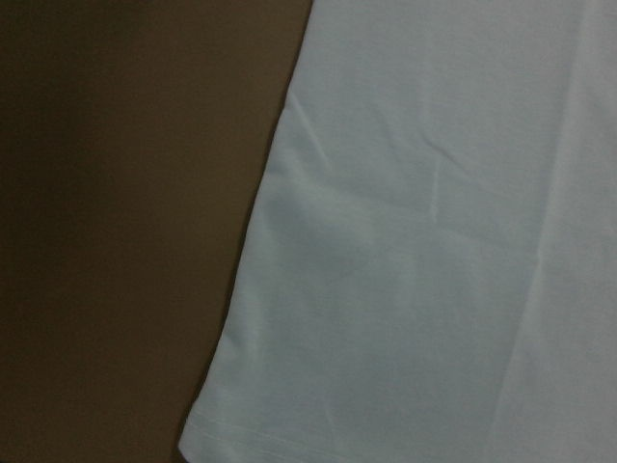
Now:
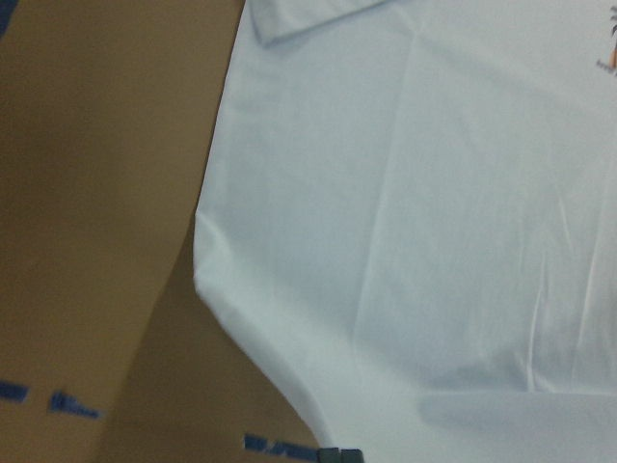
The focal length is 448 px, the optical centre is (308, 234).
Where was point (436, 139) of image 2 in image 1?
out of view
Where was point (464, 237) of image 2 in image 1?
out of view
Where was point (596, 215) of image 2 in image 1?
out of view
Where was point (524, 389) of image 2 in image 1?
out of view
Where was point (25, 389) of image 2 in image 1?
out of view
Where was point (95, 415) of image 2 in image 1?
out of view
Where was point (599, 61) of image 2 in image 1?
out of view
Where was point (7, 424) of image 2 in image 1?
out of view
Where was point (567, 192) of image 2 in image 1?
out of view
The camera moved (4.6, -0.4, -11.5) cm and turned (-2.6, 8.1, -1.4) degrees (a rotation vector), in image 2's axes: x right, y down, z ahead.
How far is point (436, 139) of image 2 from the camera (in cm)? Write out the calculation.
Same point in image 1: out of view, so can't triangulate
Depth by eye ≈ 37.6 cm
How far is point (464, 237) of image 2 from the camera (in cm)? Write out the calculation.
Same point in image 1: out of view, so can't triangulate
Depth by eye ≈ 38.3 cm
